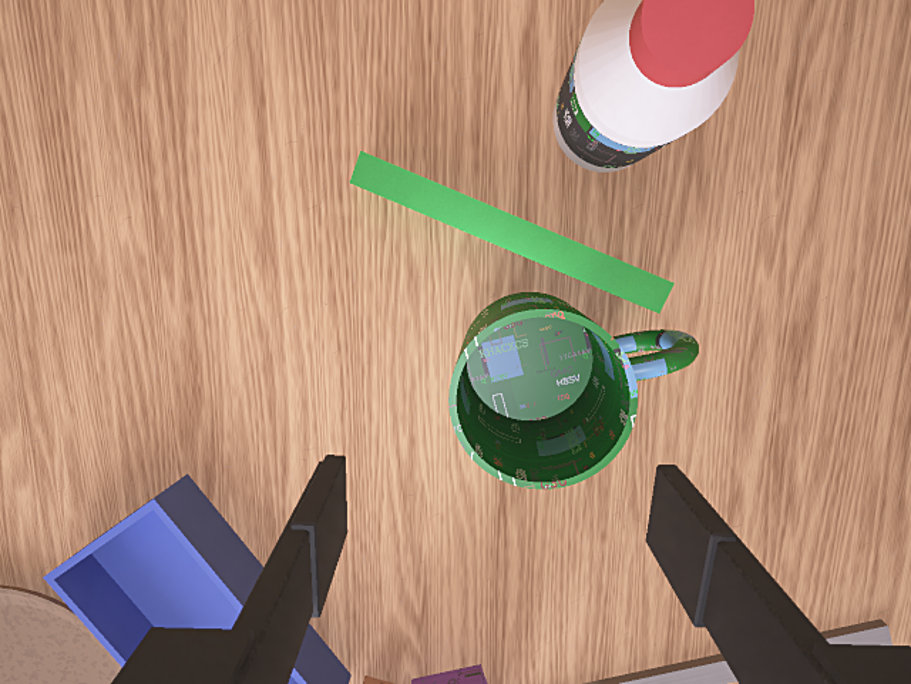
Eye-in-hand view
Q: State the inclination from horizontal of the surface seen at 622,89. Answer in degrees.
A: Approx. 59°.
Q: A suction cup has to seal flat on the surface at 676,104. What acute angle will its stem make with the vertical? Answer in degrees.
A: Approx. 58°.
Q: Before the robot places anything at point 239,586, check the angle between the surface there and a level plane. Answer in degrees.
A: Approx. 90°.
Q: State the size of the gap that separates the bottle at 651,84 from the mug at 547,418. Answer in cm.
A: Approx. 6.4 centimeters.
